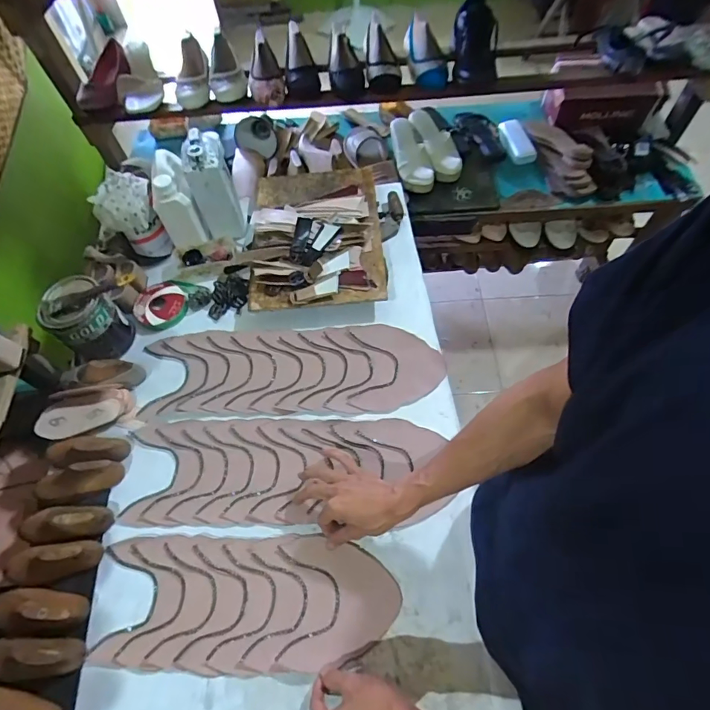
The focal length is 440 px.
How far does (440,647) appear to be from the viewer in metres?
0.59

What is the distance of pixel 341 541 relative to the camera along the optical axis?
637 mm

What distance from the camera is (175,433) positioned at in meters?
0.75

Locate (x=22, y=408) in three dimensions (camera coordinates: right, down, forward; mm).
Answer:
(-714, 116, 954)

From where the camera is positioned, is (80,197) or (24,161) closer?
(24,161)

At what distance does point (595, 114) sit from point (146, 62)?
4.055ft

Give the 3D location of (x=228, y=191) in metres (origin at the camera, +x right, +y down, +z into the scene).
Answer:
(-0.247, -0.319, 0.867)

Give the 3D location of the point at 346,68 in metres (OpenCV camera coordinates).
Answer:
(-0.019, -0.644, 0.999)

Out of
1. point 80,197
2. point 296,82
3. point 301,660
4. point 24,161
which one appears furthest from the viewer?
point 80,197

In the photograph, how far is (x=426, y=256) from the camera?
1.50 meters

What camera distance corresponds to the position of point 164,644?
608 millimetres

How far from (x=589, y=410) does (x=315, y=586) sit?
1.564ft

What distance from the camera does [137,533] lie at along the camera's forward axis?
67.9 centimetres

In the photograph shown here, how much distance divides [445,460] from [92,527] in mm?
537

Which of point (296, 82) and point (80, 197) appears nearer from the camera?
point (296, 82)

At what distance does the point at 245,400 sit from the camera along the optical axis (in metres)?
0.77

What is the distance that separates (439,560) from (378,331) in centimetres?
39.4

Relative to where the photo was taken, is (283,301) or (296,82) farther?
(296,82)

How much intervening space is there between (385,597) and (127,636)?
362 millimetres

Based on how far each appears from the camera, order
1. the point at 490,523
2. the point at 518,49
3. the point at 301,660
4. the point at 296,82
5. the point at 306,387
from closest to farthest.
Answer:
1. the point at 490,523
2. the point at 301,660
3. the point at 306,387
4. the point at 296,82
5. the point at 518,49

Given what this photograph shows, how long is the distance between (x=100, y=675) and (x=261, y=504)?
29.6cm

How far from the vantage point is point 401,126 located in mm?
1203

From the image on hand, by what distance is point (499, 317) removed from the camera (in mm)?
1768
